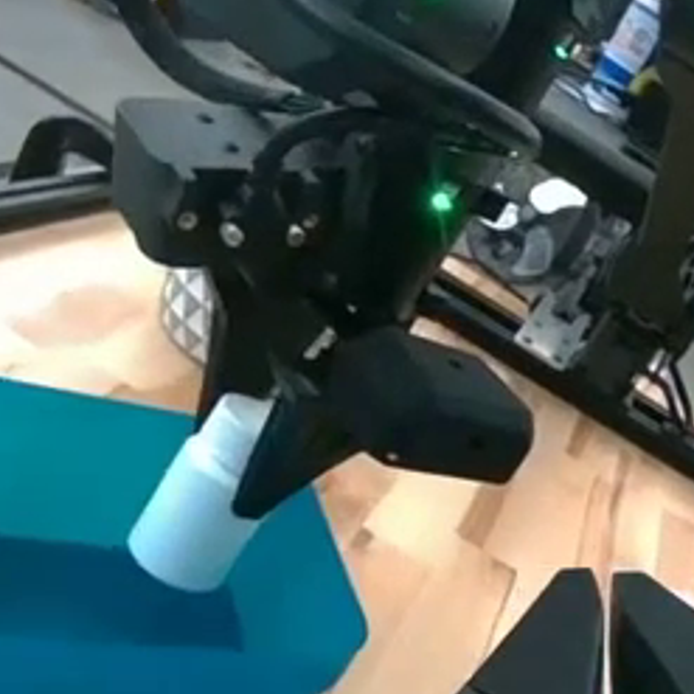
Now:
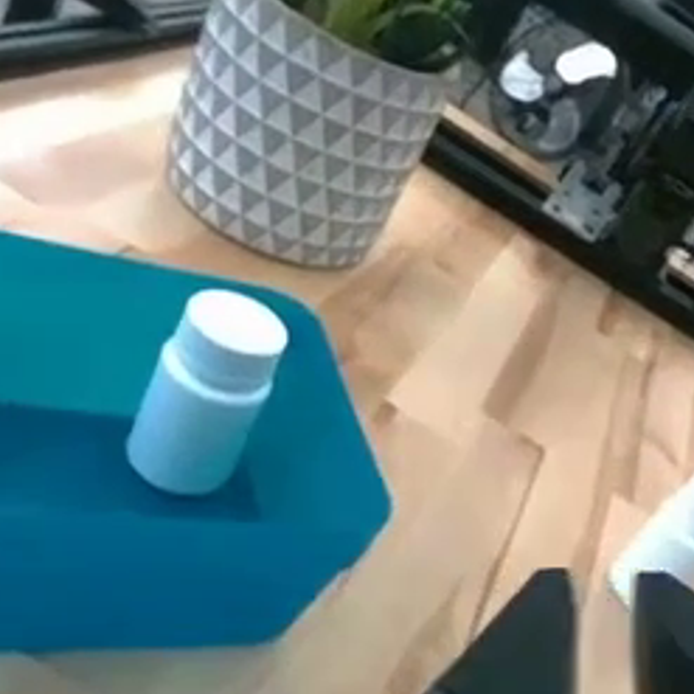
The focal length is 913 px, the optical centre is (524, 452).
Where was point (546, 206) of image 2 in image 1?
[517, 337]
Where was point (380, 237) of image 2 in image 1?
hidden
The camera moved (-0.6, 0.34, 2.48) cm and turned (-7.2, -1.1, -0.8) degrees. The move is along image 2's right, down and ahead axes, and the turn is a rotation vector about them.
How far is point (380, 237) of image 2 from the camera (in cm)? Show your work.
In image 1: hidden, so can't triangulate
Depth by eye: about 52.5 cm
